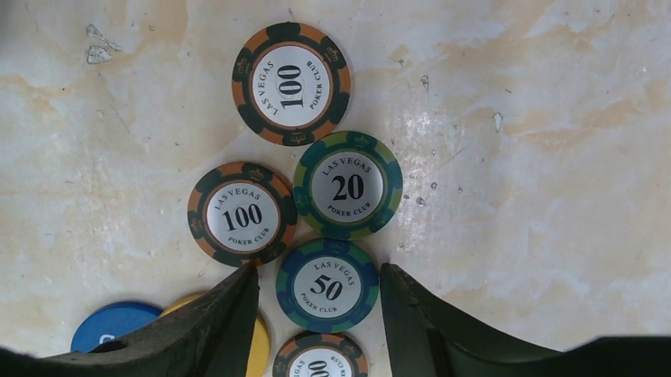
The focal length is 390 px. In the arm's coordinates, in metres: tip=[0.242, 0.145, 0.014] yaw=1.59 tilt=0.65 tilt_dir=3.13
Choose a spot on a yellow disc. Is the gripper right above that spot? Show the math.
Yellow disc: at (260, 354)
Spot straight below the gripper: (320, 271)
Gap right in the image: about -0.025 m
Gap up in the image: about -0.036 m
Image right, in the arm's axes = (cos(yaw), sin(yaw)) = (cos(1.59), sin(1.59)) = (-0.019, 1.000)
Image up, in the arm's axes = (-sin(yaw), cos(yaw)) = (-1.000, -0.019)
Move = gap right * image right + gap up * image up = -0.025 * (-0.019, 1.000) + (-0.036) * (-1.000, -0.019) = (0.036, -0.024) m
Target = tip + move = (0.242, 0.145) + (0.036, -0.024) = (0.278, 0.121) m
Length of the move = sqrt(0.036^2 + (-0.024)^2) = 0.043 m
Lined up (within 0.02 m)? 0.043 >= 0.02, so no
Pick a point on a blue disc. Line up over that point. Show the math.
Blue disc: at (122, 317)
Spot straight below the gripper: (320, 271)
Gap right in the image: about -0.077 m
Gap up in the image: about -0.019 m
Image right, in the arm's axes = (cos(yaw), sin(yaw)) = (cos(1.59), sin(1.59)) = (-0.019, 1.000)
Image up, in the arm's axes = (-sin(yaw), cos(yaw)) = (-1.000, -0.019)
Move = gap right * image right + gap up * image up = -0.077 * (-0.019, 1.000) + (-0.019) * (-1.000, -0.019) = (0.020, -0.077) m
Target = tip + move = (0.242, 0.145) + (0.020, -0.077) = (0.262, 0.068) m
Length of the move = sqrt(0.020^2 + (-0.077)^2) = 0.080 m
Already lined up (within 0.02 m)? 0.080 >= 0.02, so no
